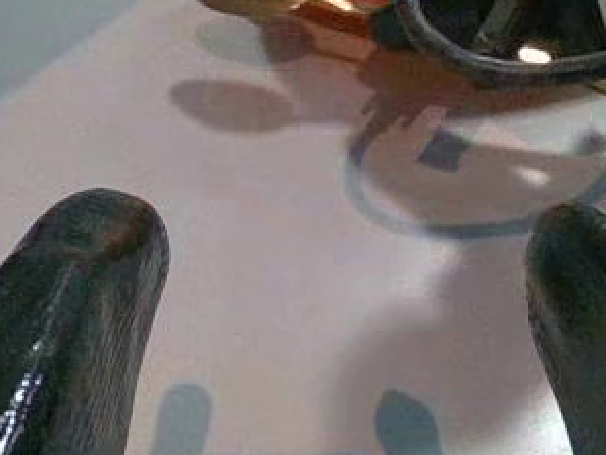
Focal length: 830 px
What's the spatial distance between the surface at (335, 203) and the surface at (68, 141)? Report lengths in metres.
0.119

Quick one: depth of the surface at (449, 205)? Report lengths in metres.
0.277

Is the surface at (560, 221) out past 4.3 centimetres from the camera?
Yes

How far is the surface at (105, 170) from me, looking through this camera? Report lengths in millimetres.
313

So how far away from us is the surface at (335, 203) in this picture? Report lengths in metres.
0.284

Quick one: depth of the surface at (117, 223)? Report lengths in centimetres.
8.7

